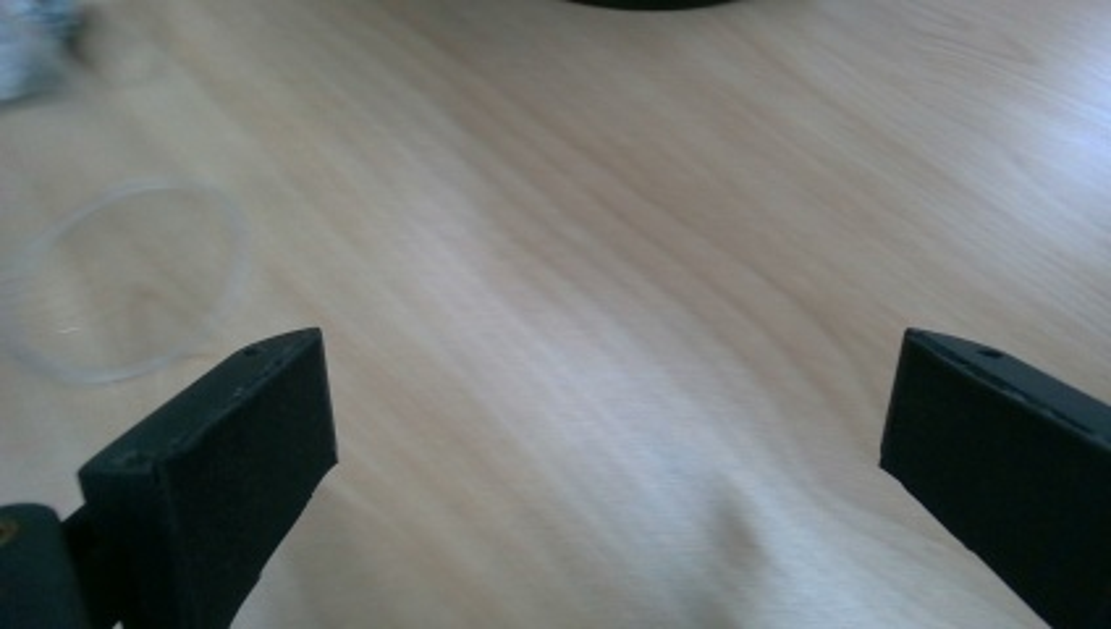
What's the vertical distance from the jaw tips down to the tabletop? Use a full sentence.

The fingertips are 4.1cm off the tabletop.

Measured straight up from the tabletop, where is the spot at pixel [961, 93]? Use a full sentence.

The spot at pixel [961, 93] is 0.0cm above the tabletop.

